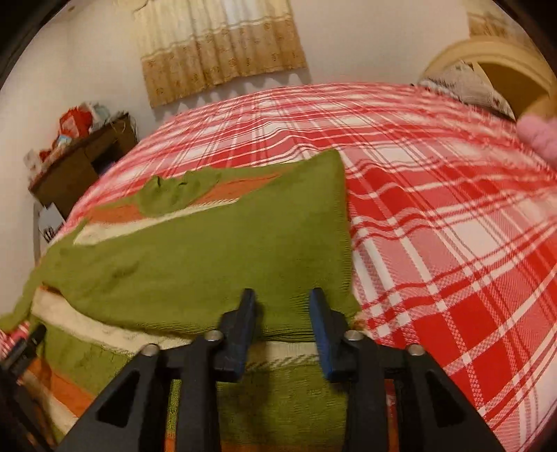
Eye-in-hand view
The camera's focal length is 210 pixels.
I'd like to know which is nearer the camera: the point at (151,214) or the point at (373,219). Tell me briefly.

The point at (373,219), I think.

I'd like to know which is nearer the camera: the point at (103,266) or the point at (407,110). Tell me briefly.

The point at (103,266), I think.

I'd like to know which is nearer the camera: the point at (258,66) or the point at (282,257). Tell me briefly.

The point at (282,257), I think.

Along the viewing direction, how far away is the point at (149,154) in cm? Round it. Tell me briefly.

45cm.

